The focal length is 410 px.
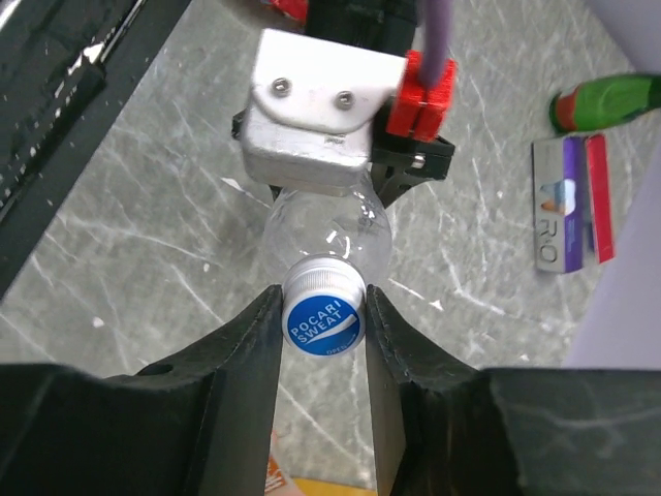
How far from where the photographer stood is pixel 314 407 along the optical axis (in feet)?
1.540

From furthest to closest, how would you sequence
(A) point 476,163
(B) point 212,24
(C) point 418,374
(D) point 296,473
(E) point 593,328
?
(E) point 593,328, (A) point 476,163, (D) point 296,473, (B) point 212,24, (C) point 418,374

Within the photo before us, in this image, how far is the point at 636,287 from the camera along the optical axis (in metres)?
0.634

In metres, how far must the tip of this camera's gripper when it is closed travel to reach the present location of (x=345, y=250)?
0.036

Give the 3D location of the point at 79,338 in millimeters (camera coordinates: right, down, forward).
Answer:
(-233, 84, 362)

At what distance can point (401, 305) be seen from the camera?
50.7 centimetres

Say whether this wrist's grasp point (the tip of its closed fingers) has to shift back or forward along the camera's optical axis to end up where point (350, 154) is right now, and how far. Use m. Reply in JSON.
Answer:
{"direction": "back", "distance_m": 0.021}

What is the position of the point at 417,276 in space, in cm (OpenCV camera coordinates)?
(10.1, 3.9, 51.4)

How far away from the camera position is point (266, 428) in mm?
115

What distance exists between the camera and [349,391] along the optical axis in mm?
487

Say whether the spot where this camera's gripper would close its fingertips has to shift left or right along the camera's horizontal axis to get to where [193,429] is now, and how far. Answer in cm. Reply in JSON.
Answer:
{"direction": "left", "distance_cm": 1.6}

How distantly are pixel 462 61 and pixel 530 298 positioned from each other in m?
0.350

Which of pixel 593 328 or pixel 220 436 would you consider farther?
pixel 593 328

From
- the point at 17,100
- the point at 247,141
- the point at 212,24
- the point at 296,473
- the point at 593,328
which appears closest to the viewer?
the point at 247,141

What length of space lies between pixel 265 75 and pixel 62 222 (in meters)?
0.313

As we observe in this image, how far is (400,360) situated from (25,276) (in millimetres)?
381

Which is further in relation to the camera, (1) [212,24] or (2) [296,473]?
(2) [296,473]

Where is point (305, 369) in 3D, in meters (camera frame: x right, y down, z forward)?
(-0.037, 0.140, 0.460)

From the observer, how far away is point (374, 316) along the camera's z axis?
0.112 m

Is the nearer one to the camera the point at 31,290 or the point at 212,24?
the point at 31,290

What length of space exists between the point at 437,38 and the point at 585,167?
0.555 metres

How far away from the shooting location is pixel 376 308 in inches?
4.62

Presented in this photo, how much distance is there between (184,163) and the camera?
386 mm

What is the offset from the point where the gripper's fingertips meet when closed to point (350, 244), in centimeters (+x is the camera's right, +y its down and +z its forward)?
(1.1, -1.9, 3.3)

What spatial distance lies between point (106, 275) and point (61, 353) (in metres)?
0.079

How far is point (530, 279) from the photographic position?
0.600 metres

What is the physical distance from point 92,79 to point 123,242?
5.69 inches
